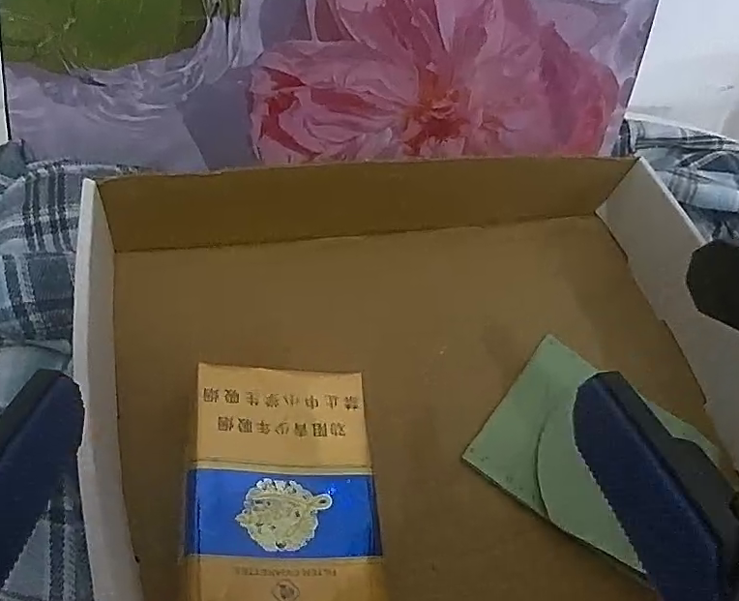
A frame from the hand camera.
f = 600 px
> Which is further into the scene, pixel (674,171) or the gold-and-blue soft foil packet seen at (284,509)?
pixel (674,171)
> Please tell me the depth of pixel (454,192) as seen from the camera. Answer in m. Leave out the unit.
0.233
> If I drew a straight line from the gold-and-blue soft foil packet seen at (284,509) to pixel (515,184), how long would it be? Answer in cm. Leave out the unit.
16.0
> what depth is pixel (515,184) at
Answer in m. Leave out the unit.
0.242
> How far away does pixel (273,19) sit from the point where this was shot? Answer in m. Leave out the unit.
0.210
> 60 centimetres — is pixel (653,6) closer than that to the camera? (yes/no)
yes
